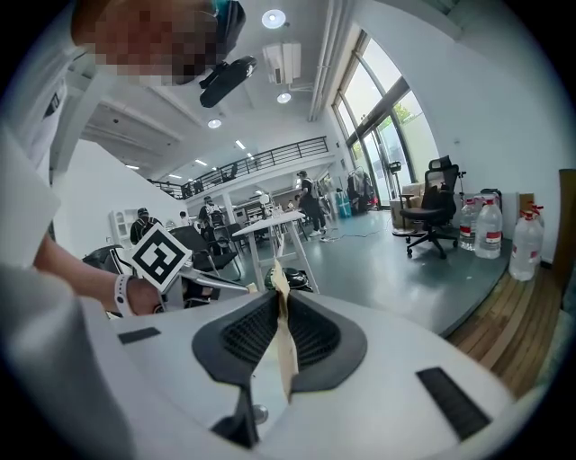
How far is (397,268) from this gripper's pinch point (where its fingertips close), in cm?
146.6

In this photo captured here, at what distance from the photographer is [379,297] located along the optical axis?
82.6 cm

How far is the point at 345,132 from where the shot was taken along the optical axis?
4.035m

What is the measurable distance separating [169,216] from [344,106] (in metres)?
6.637

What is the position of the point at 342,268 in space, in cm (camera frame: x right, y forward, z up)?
(61.9, 141.5, -47.1)

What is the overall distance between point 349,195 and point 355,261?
127.83 inches

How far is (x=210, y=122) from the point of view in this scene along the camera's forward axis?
148.98 inches

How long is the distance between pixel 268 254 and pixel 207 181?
215.88 inches

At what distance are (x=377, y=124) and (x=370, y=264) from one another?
338.4cm

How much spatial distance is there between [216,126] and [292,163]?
3.282 m

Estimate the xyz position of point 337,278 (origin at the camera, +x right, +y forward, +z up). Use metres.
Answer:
(0.511, 1.264, -0.523)

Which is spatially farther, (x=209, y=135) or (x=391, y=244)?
(x=209, y=135)

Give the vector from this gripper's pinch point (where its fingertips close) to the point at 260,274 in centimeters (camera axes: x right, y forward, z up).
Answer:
(-22.1, 100.6, -36.3)

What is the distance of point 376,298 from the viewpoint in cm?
82.9

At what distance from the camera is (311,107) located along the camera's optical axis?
4.268 meters

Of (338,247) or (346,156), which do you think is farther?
(346,156)

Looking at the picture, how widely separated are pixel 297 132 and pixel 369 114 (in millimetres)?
3440

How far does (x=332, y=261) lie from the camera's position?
162.9 centimetres

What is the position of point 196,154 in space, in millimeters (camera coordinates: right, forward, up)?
(-4325, 5321, 3460)

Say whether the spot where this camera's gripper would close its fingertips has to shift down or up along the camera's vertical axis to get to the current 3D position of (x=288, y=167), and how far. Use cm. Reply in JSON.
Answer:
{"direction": "up", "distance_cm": 247.5}

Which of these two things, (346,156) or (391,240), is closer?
(391,240)

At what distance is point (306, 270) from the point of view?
3.625ft

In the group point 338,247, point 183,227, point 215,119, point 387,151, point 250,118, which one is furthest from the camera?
point 250,118

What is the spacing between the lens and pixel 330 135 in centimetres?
460.5

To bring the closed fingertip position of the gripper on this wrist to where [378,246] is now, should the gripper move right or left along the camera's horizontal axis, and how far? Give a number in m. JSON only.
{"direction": "right", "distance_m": 1.225}

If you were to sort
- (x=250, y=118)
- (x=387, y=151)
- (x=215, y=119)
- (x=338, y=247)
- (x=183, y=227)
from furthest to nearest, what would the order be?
1. (x=250, y=118)
2. (x=215, y=119)
3. (x=387, y=151)
4. (x=338, y=247)
5. (x=183, y=227)

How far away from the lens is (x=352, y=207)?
4.188 metres
